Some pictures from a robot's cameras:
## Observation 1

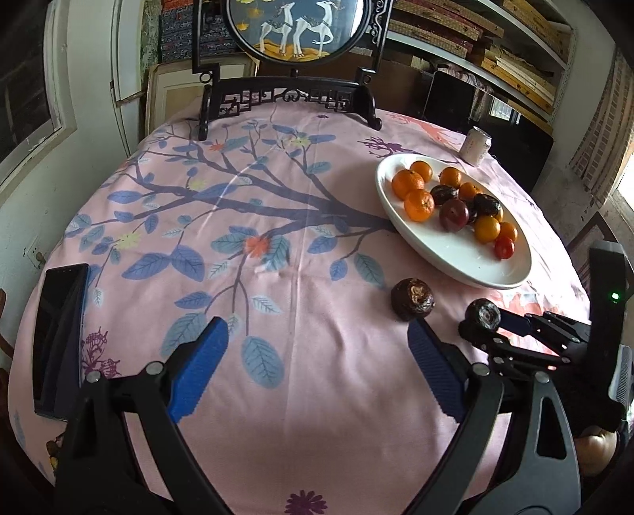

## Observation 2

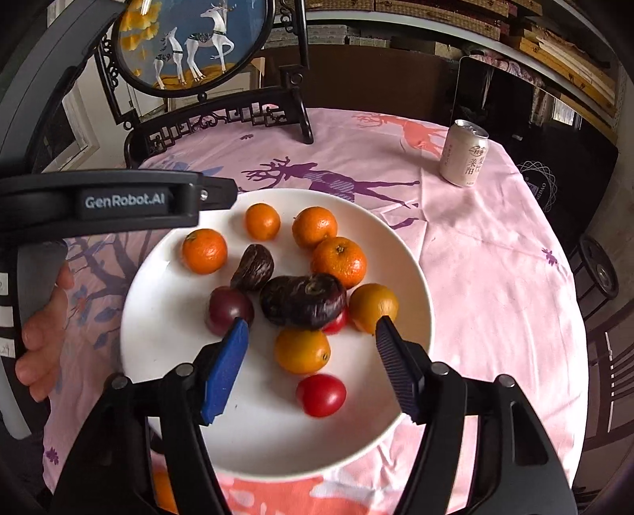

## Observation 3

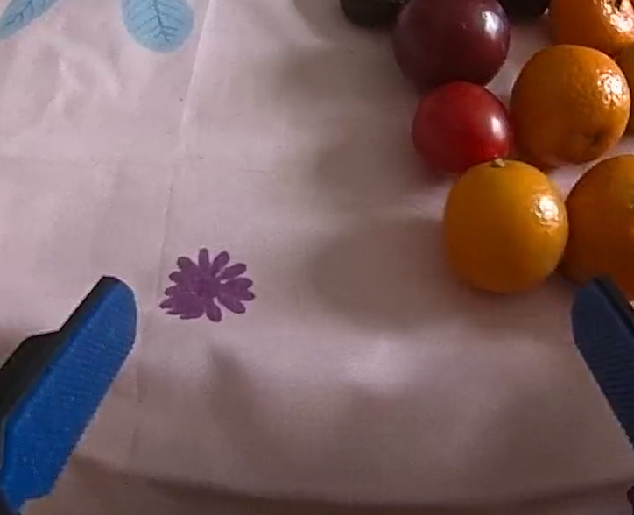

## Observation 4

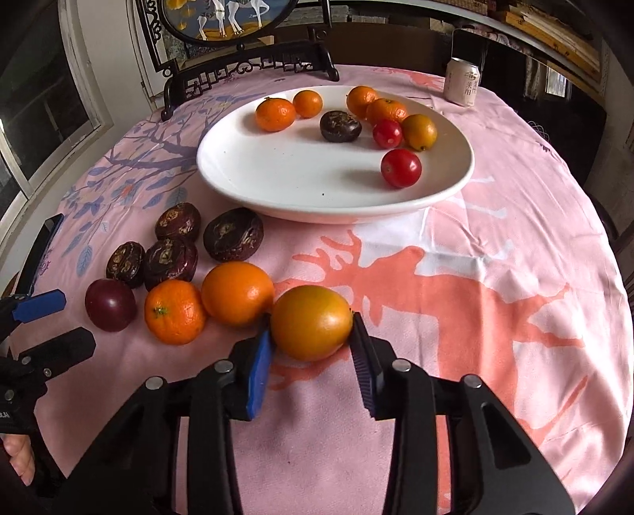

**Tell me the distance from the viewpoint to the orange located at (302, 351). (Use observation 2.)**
I'd say 14.5 cm.

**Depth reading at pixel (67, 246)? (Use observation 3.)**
Depth: 15.8 cm.

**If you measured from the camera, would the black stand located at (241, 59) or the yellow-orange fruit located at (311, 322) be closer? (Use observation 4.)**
The yellow-orange fruit, I think.

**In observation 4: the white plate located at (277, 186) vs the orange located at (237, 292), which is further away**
The white plate is the more distant one.

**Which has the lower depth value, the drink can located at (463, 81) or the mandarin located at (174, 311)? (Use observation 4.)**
It's the mandarin.

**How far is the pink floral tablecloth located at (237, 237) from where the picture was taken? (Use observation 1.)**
I'd estimate 23.0 cm.

